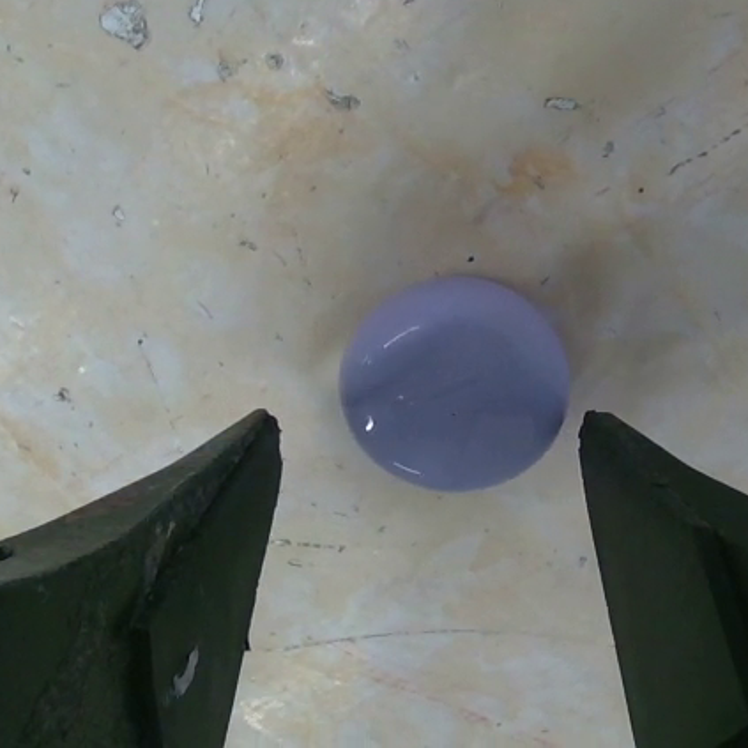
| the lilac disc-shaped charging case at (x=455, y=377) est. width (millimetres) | 48 |
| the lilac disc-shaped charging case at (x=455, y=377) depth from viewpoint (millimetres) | 141 |
